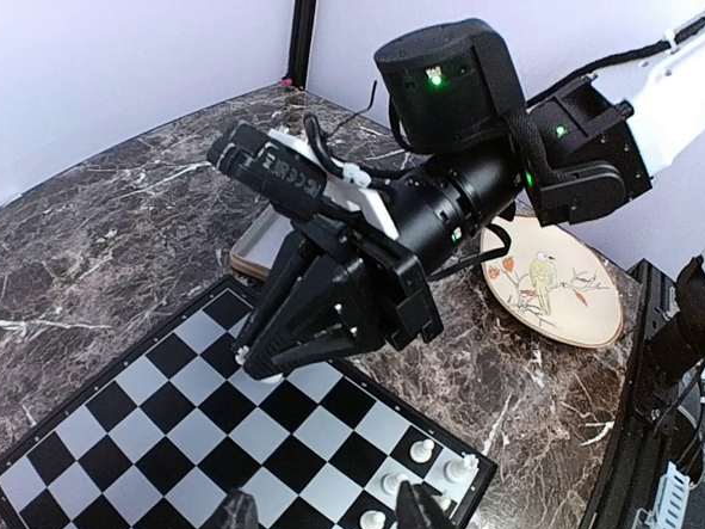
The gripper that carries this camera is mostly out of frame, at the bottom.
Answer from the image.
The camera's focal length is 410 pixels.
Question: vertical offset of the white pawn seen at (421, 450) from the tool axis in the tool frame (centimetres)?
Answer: down: 12.8

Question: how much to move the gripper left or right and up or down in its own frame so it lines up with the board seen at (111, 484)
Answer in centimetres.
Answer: left: 14.3, down: 12.9

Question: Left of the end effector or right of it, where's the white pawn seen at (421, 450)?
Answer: right

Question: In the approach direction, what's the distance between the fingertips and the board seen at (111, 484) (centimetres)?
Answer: 9.6

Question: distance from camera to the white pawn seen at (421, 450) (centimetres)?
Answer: 27.0

